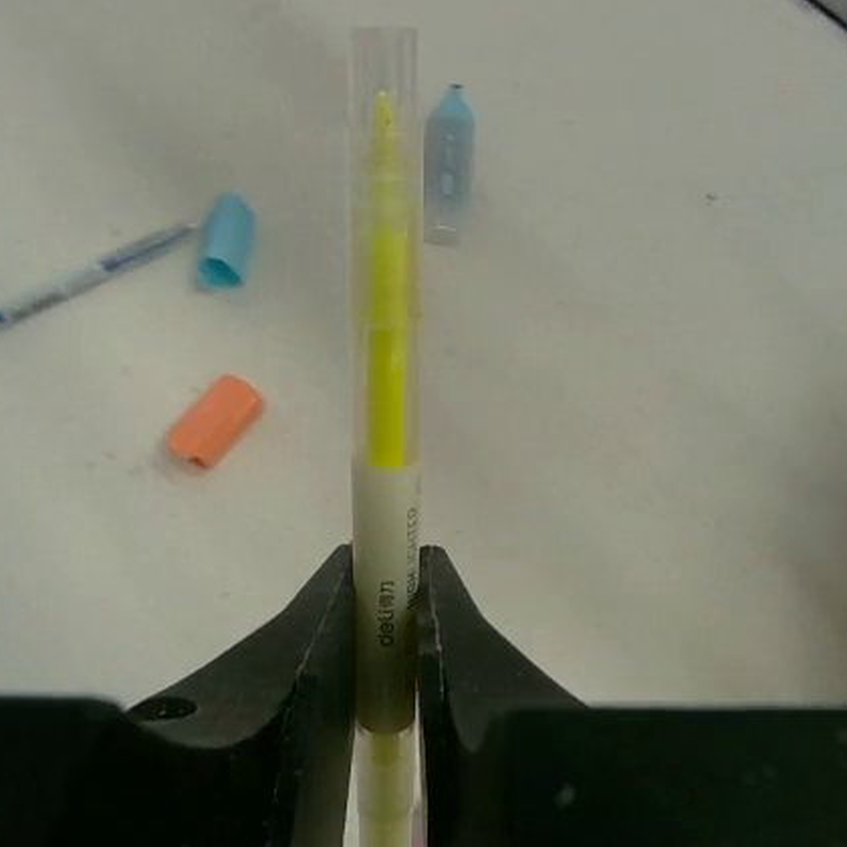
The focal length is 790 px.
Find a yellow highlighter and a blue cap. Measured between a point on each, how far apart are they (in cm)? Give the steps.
Yellow highlighter: at (386, 152), depth ≈ 8.9 cm
Blue cap: at (224, 259), depth ≈ 35.6 cm
Gap across the image ≈ 10.6 cm
Depth gap = 35.6 - 8.9 = 26.7 cm
Total distance = √(gap across the image² + depth gap²) = √(10.6² + 26.7²) = 28.7 cm
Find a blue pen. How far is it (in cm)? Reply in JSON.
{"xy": [162, 243], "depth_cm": 37.8}
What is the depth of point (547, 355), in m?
0.380
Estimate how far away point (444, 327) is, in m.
0.379
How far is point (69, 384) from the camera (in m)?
0.346
